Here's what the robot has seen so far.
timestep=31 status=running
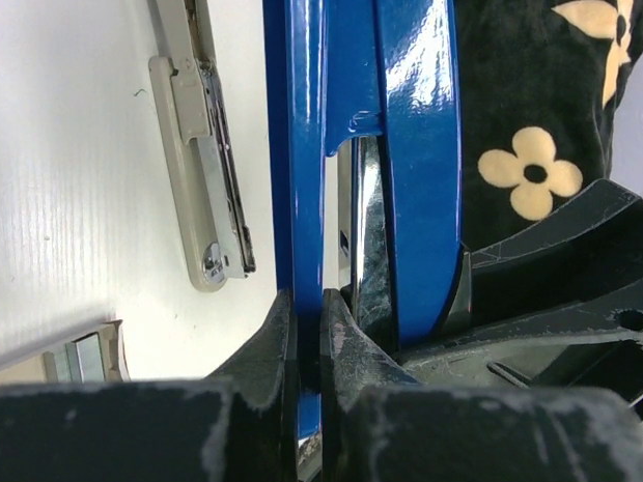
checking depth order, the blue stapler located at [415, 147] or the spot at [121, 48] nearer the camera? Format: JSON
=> {"value": "blue stapler located at [415, 147]"}
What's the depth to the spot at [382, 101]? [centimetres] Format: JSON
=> {"value_cm": 10.7}
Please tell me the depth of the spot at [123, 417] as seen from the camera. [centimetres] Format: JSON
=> {"value_cm": 3.2}
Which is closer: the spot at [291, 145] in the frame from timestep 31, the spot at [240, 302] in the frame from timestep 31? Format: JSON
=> {"value": "spot at [291, 145] in the frame from timestep 31"}
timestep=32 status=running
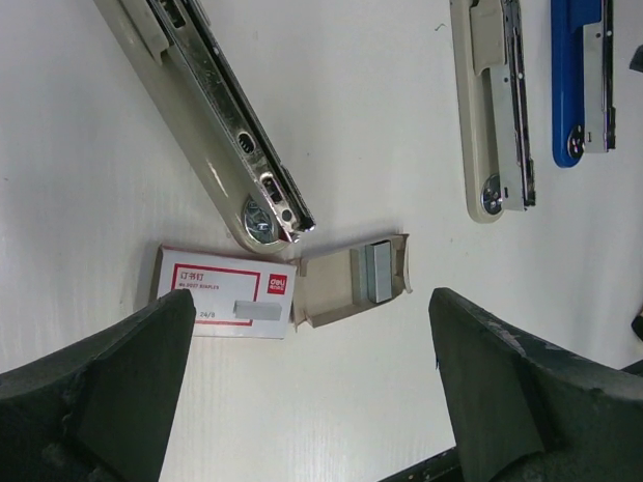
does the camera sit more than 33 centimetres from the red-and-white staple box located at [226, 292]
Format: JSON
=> {"value": false}
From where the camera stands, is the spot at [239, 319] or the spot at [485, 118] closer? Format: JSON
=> {"value": "spot at [239, 319]"}
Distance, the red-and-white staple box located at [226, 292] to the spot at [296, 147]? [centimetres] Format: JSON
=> {"value_cm": 8.2}
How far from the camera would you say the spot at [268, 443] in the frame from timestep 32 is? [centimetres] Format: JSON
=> {"value_cm": 25.7}
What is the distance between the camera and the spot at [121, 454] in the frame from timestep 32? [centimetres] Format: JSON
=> {"value_cm": 9.2}
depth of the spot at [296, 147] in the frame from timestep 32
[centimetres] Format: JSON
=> {"value_cm": 23.2}
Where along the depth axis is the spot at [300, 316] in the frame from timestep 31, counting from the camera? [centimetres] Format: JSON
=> {"value_cm": 11.5}
